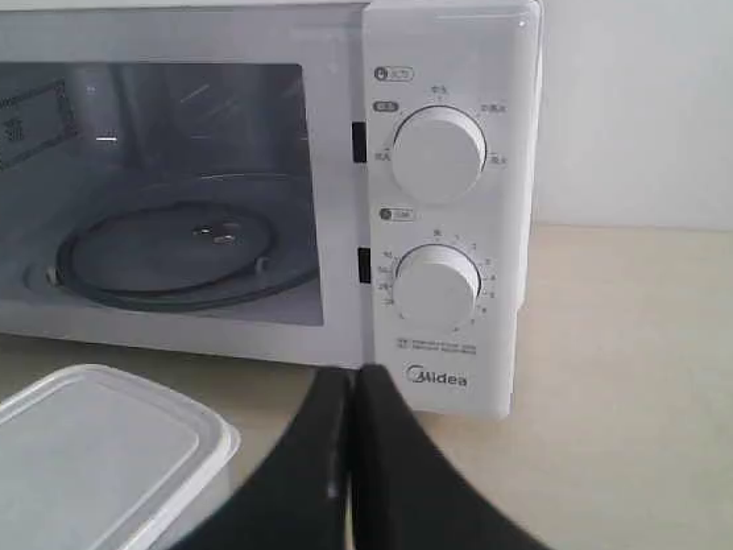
Operator: Looking at this photo, what's the depth of the surface at x=510, y=231 in centimeters?
Robot: 33.5 centimeters
Operator: What's the z-distance of the surface at x=153, y=302 from the camera in centimeters?
Robot: 46.6 centimeters
Operator: Work out whether the surface at x=11, y=433 or the surface at x=616, y=323 is the more distant one.
Robot: the surface at x=616, y=323
Operator: Estimate the real-world distance between the surface at x=153, y=302 and the surface at x=107, y=281. (in centimeters)
Robot: 4.9 centimeters
